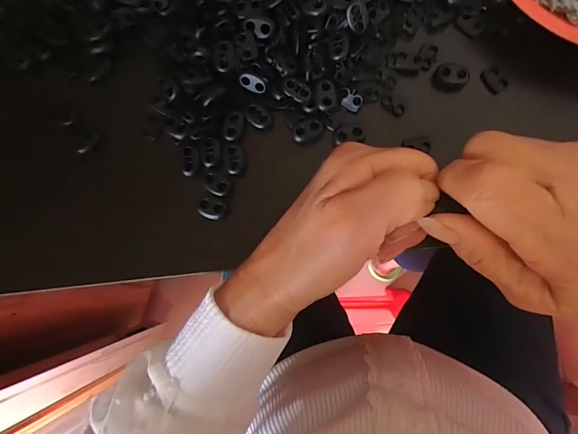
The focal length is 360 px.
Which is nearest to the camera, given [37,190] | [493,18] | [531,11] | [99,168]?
[531,11]

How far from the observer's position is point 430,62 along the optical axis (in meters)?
0.248

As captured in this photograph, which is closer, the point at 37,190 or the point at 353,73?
the point at 353,73

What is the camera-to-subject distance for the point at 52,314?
0.636 metres

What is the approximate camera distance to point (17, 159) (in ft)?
1.427

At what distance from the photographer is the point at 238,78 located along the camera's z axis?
0.808 ft

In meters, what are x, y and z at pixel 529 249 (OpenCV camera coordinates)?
(0.095, 0.013, 0.143)

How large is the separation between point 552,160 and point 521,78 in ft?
0.470

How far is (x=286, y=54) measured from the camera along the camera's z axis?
24.4 centimetres

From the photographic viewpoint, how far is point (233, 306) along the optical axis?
181 mm

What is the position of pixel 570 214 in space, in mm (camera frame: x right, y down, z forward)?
(107, -1, 138)

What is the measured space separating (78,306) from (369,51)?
0.703 metres

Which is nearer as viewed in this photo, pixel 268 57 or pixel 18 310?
pixel 268 57

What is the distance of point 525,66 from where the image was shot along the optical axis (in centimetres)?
25.5

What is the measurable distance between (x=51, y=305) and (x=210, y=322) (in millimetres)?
593

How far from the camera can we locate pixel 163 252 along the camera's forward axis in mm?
651

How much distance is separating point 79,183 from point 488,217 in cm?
52.7

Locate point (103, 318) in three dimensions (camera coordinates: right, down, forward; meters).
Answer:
(-0.397, 0.217, 0.777)

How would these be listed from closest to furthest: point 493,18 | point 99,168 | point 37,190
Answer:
point 493,18 < point 37,190 < point 99,168

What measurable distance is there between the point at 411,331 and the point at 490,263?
35.9 centimetres

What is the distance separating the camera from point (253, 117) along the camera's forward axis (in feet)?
0.818
